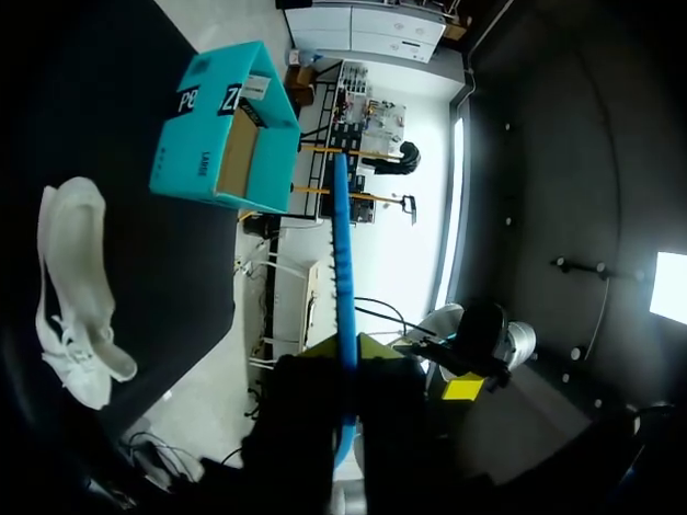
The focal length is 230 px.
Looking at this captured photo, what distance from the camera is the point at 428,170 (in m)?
3.122

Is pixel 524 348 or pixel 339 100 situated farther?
pixel 339 100

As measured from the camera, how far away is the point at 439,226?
319.5 centimetres

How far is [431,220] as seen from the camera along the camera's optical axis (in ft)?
10.432

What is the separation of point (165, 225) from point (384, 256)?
2989mm

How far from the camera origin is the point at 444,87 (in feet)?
8.644

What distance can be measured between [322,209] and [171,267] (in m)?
2.436

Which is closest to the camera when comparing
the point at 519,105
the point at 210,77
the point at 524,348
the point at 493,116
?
the point at 210,77

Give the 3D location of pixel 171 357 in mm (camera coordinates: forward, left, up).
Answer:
(364, 376, -221)

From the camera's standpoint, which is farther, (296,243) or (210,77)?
(296,243)

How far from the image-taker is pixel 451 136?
10.188ft

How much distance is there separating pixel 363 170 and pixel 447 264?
5.596ft

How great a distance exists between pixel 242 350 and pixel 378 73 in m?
4.288

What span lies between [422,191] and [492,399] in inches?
130.98

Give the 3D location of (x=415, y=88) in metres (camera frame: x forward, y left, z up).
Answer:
(2.854, -1.156, 2.729)

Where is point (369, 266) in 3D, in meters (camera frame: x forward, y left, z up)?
(3.198, -0.366, -0.129)

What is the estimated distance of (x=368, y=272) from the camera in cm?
320.6

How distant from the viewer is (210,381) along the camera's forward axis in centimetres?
170.2

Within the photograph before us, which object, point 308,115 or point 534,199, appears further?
point 308,115

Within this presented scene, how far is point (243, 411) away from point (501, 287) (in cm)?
408.8

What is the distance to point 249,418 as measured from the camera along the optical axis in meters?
2.604

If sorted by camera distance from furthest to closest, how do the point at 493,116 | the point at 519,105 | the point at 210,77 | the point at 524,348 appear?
the point at 493,116 → the point at 519,105 → the point at 524,348 → the point at 210,77

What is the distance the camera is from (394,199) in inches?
94.22
